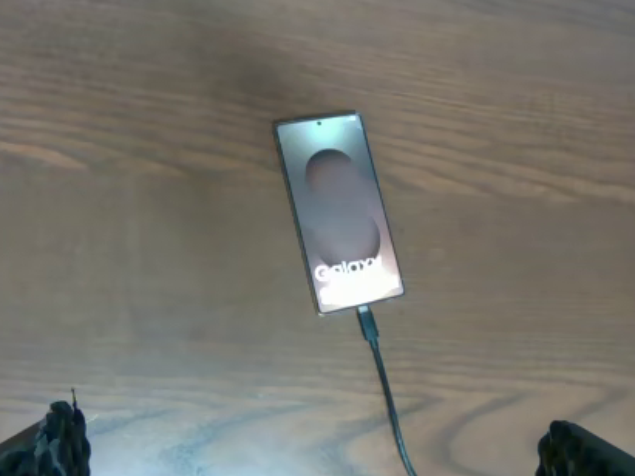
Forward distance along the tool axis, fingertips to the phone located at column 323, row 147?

35.5 cm.

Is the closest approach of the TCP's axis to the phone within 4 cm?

yes

